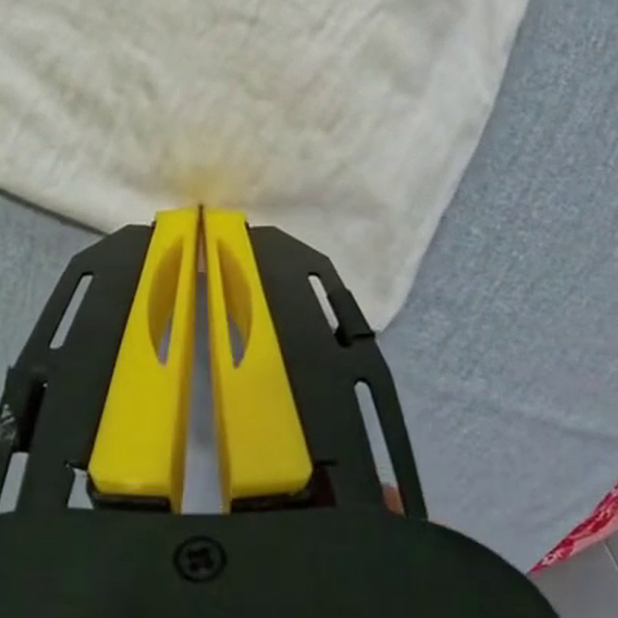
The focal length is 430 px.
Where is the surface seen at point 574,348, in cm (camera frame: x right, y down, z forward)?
(22.4, 3.9, 33.9)

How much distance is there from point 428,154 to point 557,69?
0.389 ft

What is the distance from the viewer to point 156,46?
199 mm

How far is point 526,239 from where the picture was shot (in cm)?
28.9

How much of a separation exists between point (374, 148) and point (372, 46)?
0.056 metres

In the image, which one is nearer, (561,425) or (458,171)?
(458,171)

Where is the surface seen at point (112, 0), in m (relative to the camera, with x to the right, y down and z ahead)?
(-0.104, -0.173, 0.184)

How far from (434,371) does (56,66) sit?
336 mm

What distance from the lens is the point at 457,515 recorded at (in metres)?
0.424

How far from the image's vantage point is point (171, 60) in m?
0.203

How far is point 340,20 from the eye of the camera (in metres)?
0.199

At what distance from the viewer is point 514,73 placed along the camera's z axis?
0.238m

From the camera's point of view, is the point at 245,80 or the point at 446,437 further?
the point at 446,437

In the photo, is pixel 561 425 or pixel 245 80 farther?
pixel 561 425

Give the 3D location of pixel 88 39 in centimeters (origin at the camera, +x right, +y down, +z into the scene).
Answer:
(-12.2, -15.5, 19.3)

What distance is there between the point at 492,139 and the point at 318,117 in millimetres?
118

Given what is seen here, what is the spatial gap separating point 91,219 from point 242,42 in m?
0.143

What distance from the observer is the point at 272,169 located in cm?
23.6

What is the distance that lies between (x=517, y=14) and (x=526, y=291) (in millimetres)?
187

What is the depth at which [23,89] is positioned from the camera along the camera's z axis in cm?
20.0

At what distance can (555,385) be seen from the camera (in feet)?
1.164
